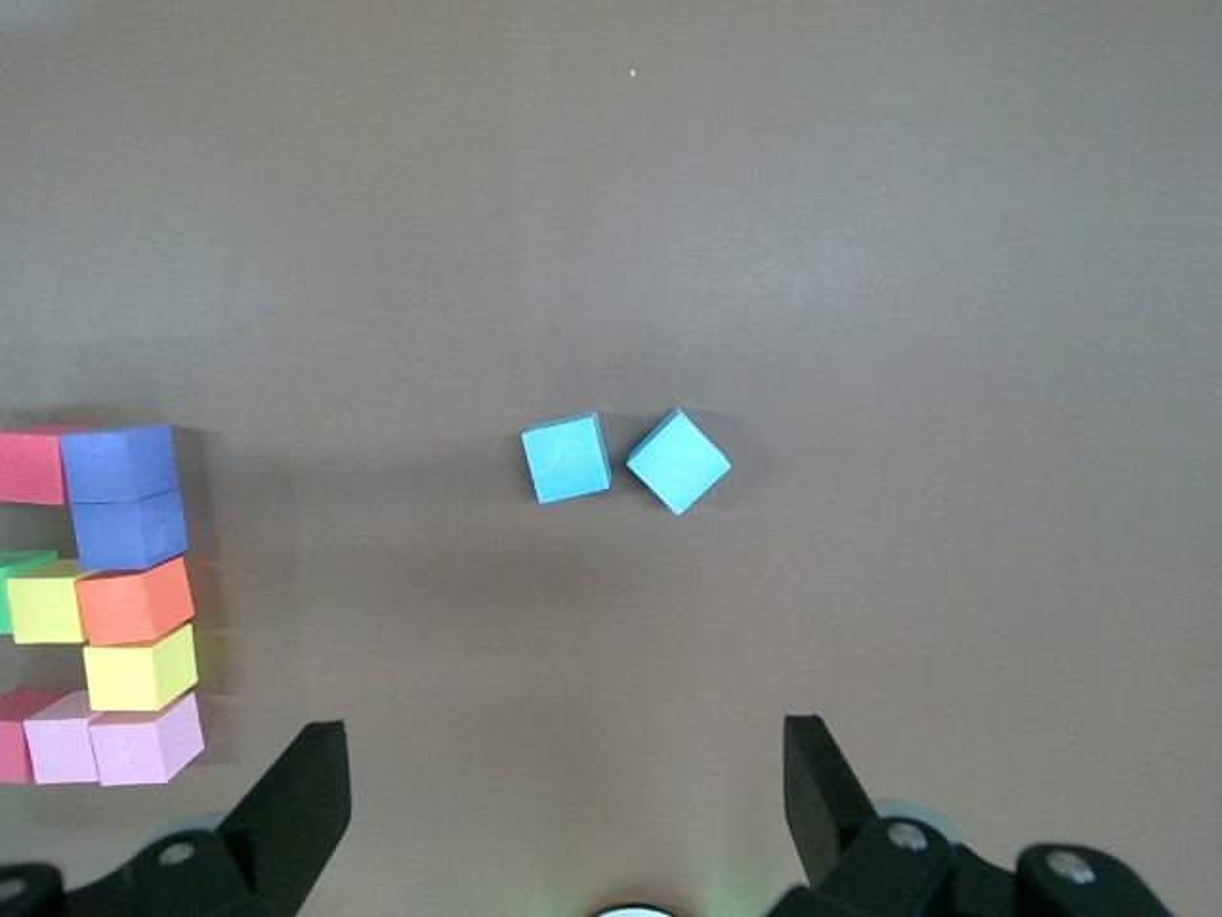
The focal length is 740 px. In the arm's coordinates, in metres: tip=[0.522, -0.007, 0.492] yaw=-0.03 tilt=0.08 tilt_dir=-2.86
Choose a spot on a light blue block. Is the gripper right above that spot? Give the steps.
Light blue block: at (676, 459)
Spot straight below the gripper: (641, 457)
Gap right in the picture ≈ 0.029 m
Gap up in the picture ≈ -0.001 m
Picture right, in the arm's axes = (cos(yaw), sin(yaw)) = (cos(-0.03), sin(-0.03)) = (1.000, -0.030)
Picture up, in the arm's axes = (-sin(yaw), cos(yaw)) = (0.030, 1.000)
Move = gap right × picture right + gap up × picture up = 0.029 × (1.000, -0.030) + (-0.001) × (0.030, 1.000) = (0.029, -0.002) m
New position = tip + move = (0.522, -0.007) + (0.029, -0.002) = (0.551, -0.009) m
Distance to move = √(0.029² + (-0.002)²) = 0.029 m
Lined up (within 0.02 m)? 0.029 ≥ 0.02, so no
